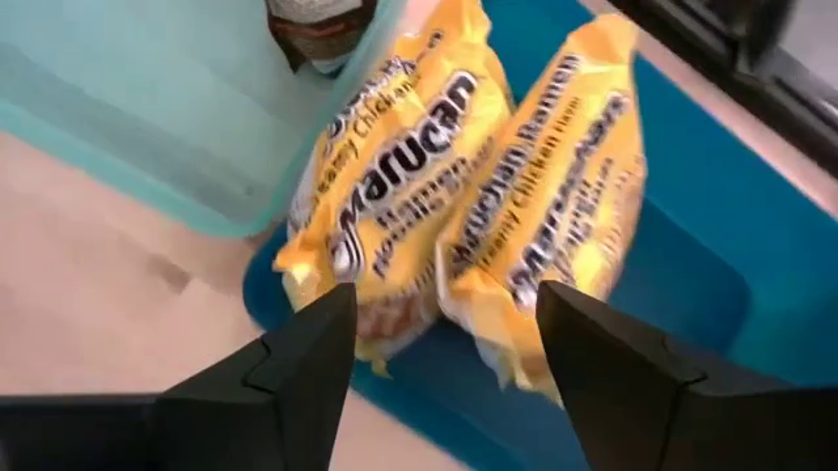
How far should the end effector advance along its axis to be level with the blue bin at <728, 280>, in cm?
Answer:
14.2
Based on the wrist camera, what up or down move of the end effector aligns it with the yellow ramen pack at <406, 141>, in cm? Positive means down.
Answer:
-3.5
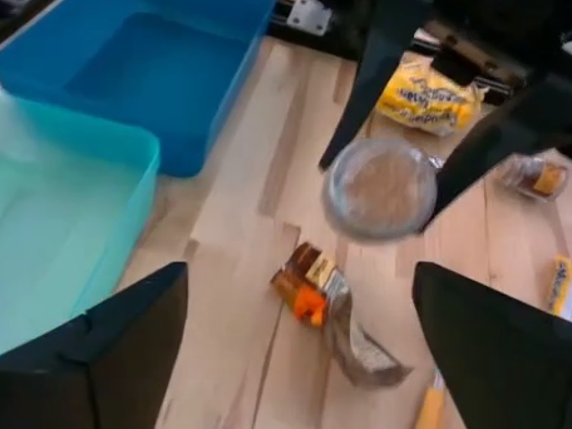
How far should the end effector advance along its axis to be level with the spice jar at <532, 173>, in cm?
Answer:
31.1
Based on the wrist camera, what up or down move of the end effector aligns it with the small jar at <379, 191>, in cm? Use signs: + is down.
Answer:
-1.3
